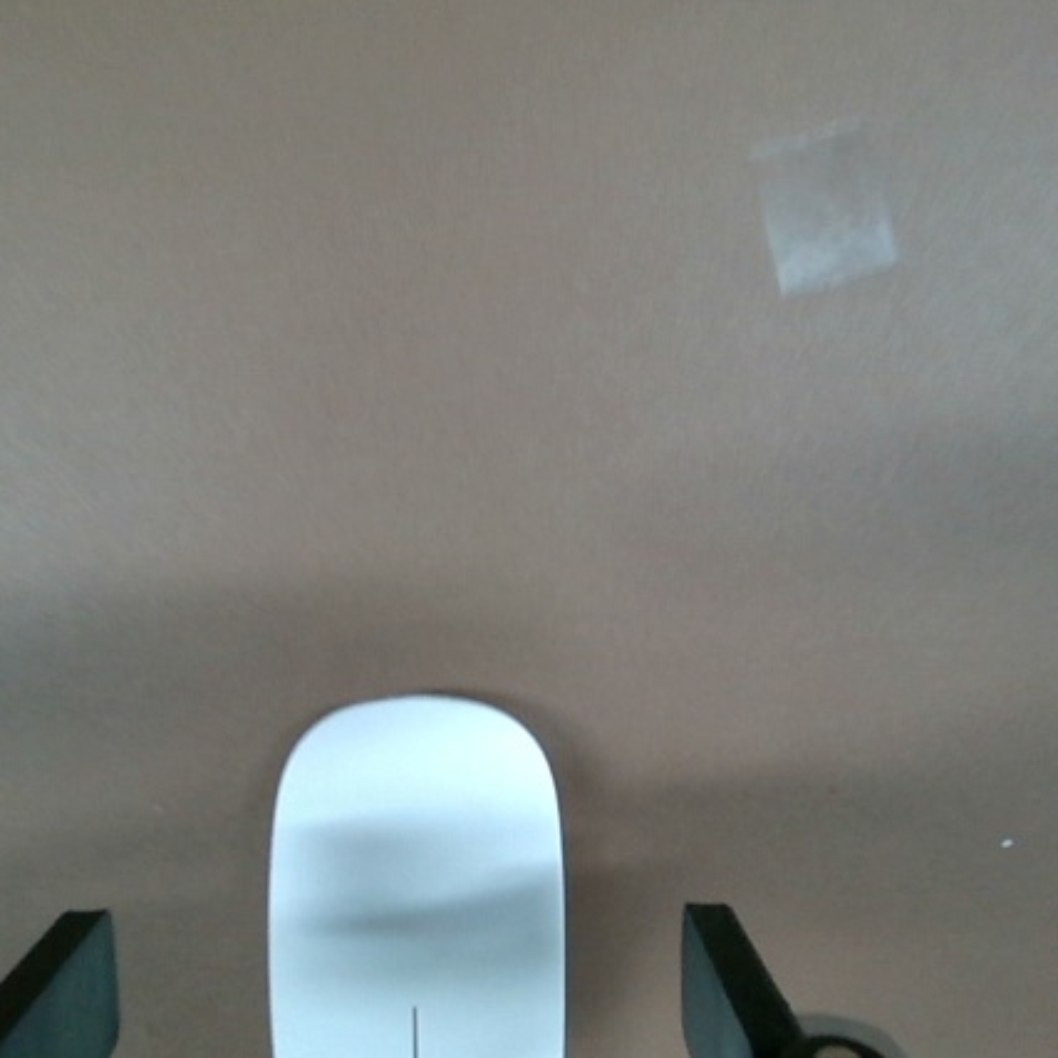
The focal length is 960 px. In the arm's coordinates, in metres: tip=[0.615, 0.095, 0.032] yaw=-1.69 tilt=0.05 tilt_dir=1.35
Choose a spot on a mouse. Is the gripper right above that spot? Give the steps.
Mouse: pixel (415, 920)
Spot straight below the gripper: (421, 850)
Offset right in the image ≈ -0.002 m
Offset up in the image ≈ -0.014 m
Image right, in the arm's axes = (cos(yaw), sin(yaw)) = (cos(-1.69), sin(-1.69)) = (-0.119, -0.993)
Image up, in the arm's axes = (-sin(yaw), cos(yaw)) = (0.993, -0.119)
Move = offset right × image right + offset up × image up = -0.002 × (-0.119, -0.993) + (-0.014) × (0.993, -0.119) = (-0.014, 0.004) m
New position = tip + move = (0.615, 0.095) + (-0.014, 0.004) = (0.601, 0.099) m
Length of the move = √((-0.014)² + 0.004²) = 0.015 m
Lined up (within 0.02 m)? 0.015 < 0.02, so yes
